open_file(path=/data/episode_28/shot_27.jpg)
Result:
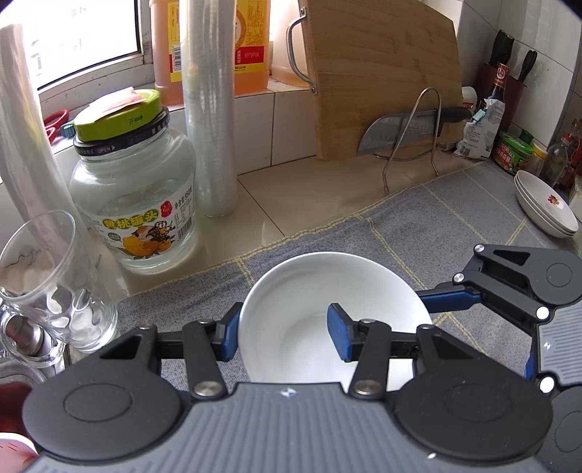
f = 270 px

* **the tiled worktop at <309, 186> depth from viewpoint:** 341 mm.
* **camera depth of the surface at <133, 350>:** 80 mm.
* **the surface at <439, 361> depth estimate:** 64 mm.
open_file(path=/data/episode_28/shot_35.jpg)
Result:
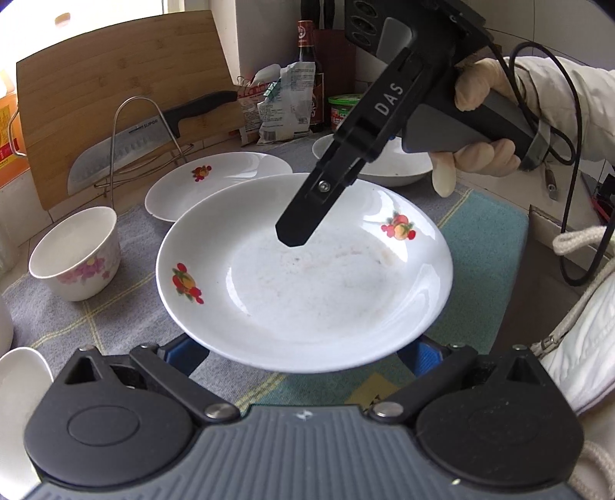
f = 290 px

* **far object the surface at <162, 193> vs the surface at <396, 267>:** The surface at <162, 193>.
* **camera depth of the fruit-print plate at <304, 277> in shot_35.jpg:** 180 mm.
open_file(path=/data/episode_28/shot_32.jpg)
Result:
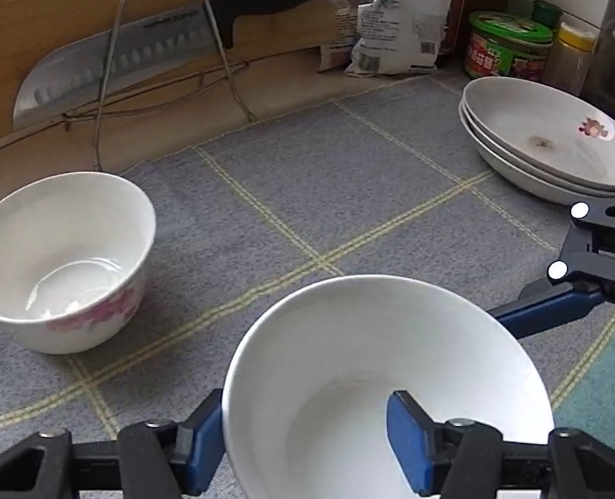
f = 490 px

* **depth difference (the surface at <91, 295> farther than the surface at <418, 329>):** 78 mm.
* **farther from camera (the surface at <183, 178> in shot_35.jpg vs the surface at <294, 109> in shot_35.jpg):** The surface at <294, 109> in shot_35.jpg.
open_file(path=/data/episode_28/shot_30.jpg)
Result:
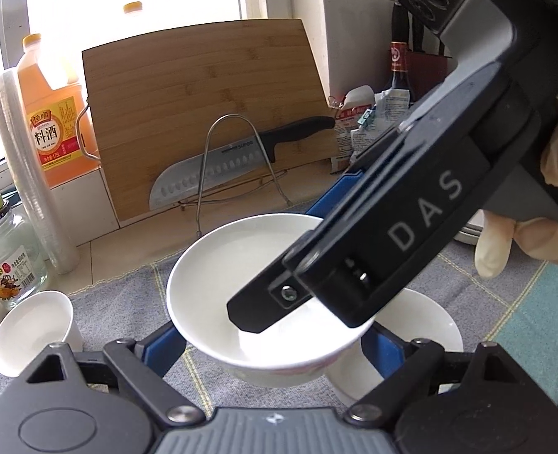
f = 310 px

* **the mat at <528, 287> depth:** 275 mm.
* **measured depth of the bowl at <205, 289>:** 162 mm.
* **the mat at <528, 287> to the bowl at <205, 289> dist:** 357 mm.
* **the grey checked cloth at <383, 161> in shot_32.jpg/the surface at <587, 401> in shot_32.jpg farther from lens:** The grey checked cloth at <383, 161> in shot_32.jpg.
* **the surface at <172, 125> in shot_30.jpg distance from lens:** 378 mm.
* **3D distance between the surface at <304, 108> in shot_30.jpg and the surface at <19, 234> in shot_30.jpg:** 453 mm.
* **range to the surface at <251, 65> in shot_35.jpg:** 489 mm.
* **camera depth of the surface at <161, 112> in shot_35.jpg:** 333 mm.
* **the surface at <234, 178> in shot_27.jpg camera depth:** 280 mm.
